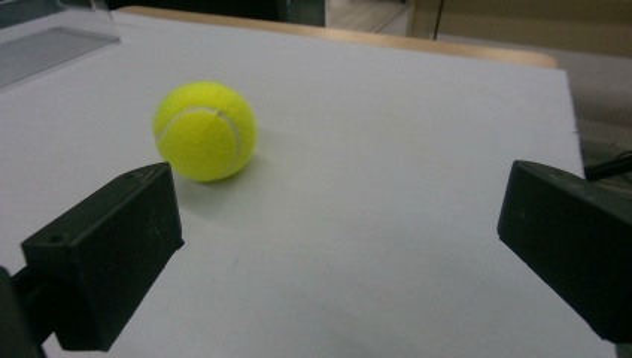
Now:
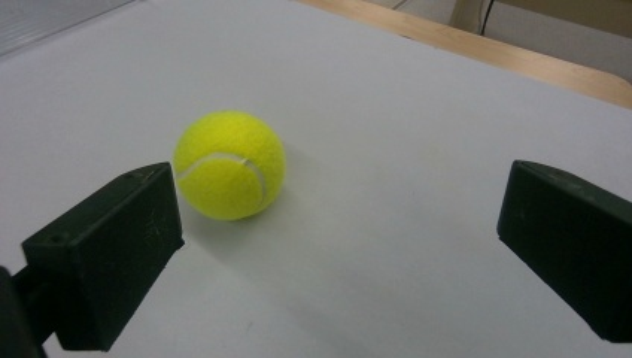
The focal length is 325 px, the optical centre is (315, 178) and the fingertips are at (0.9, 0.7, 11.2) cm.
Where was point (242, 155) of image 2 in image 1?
[214, 108]
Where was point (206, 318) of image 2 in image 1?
[194, 263]
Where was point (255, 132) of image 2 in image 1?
[225, 91]
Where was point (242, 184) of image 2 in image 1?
[216, 132]
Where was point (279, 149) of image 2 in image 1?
[247, 108]
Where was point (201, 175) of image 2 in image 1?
[179, 128]
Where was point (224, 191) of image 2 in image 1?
[200, 140]
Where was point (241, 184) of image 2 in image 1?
[215, 132]
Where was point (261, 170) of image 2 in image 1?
[233, 121]
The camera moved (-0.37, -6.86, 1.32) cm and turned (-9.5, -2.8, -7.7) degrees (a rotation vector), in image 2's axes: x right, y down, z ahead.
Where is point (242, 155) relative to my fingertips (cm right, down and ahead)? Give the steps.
Match in image 1: (214, 108)
Lens distortion: small
With the camera's turn undone = (214, 108) rotated by (9.5, 2.8, 7.7) degrees = (241, 38)
Disparity in y = 38 − 155 = -117 px
Pixels from centre = 38 − 178 = -140 px
Depth = (focal length × move down − pixels from centre × move ahead) ÷ disparity = (325 × (-6.86) − (-140) × 1.32) ÷ (-117) = (-2229.5 − (-184.8)) ÷ (-117) = -2044.7 ÷ (-117) = 17.5 cm
Right of the camera = (x − centre x) × depth ÷ focal length = (242 − 315) × 17.5 ÷ 325 = -3.9 cm
Down from the camera = (y − centre y) × depth ÷ focal length = (155 − 178) × 17.5 ÷ 325 = -1.2 cm
From the fingertips = (right, down, depth) − fingertips = (-3.9, -1.2, 17.5) − (0.9, 0.7, 11.2) = (-4.8, -1.9, 6.3) cm
Between the fingers? no
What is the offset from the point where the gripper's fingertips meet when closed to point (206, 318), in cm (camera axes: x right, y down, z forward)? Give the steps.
Match in image 1: (194, 263)
Lens distortion: small
With the camera's turn undone = (194, 263) rotated by (9.5, 2.8, 7.7) degrees = (208, 191)
Disparity in y = 191 − 318 = -127 px
Pixels from centre = 191 − 178 = 13 px
Depth = (focal length × move down − pixels from centre × move ahead) ÷ disparity = (325 × (-6.86) − 13 × 1.32) ÷ (-127) = (-2229.5 − 17.16) ÷ (-127) = -2246.66 ÷ (-127) = 17.7 cm
Right of the camera = (x − centre x) × depth ÷ focal length = (206 − 315) × 17.7 ÷ 325 = -5.9 cm
Down from the camera = (y − centre y) × depth ÷ focal length = (318 − 178) × 17.7 ÷ 325 = 7.6 cm
From the fingertips = (right, down, depth) − fingertips = (-5.9, 7.6, 17.7) − (0.9, 0.7, 11.2) = (-6.8, 6.9, 6.5) cm
Between the fingers? no
